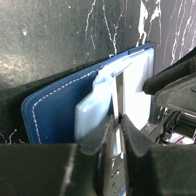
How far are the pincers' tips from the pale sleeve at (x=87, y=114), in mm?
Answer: It measures 54 millimetres.
